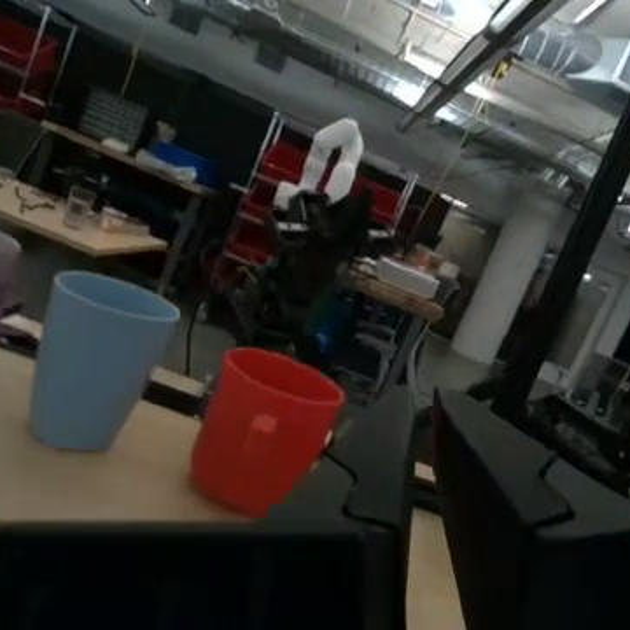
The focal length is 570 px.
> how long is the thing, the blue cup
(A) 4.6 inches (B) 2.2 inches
A
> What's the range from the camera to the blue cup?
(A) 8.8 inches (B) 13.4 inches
B
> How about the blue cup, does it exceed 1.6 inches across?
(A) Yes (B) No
A
